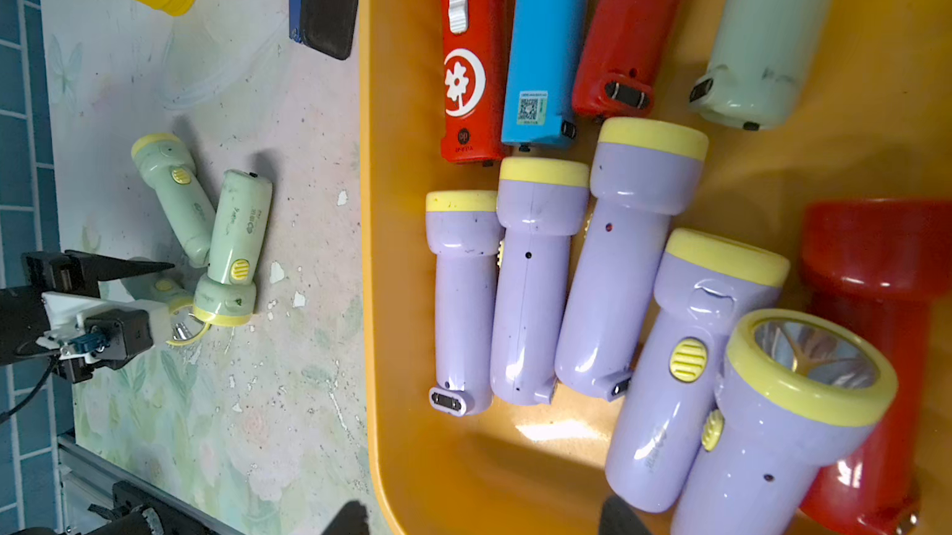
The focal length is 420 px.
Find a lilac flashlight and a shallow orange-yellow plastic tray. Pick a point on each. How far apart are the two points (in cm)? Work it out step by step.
Lilac flashlight: at (646, 171), depth: about 17.3 cm
Shallow orange-yellow plastic tray: at (930, 104), depth: about 16.5 cm
Offset in the image plane: about 11.2 cm
Depth offset = 17.3 - 16.5 = 0.8 cm
Distance = sqrt(offset in the image plane^2 + depth offset^2) = sqrt(11.2^2 + 0.8^2) = 11.2 cm
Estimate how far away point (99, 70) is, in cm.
51.5
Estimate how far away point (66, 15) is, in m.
0.550
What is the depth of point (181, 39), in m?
0.422
